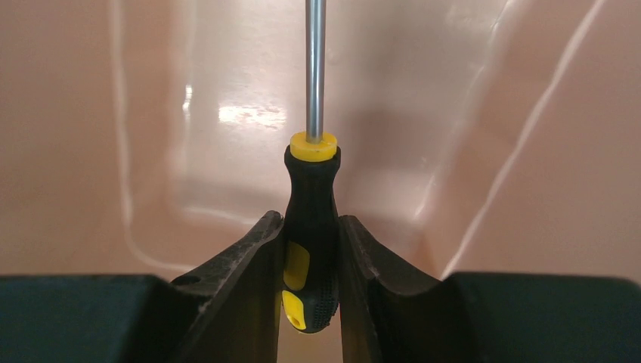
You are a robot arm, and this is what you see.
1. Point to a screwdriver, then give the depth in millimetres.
(311,219), 116 mm
